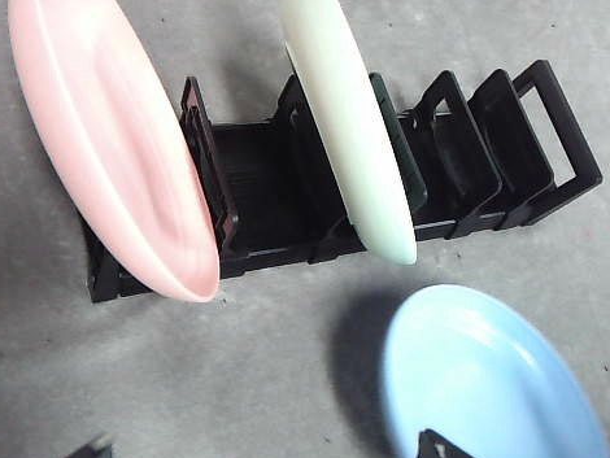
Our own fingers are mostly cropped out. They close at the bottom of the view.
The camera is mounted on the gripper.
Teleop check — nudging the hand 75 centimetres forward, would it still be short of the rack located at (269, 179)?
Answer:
Nope.
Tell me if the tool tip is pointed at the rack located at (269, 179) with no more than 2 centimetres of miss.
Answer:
Yep.
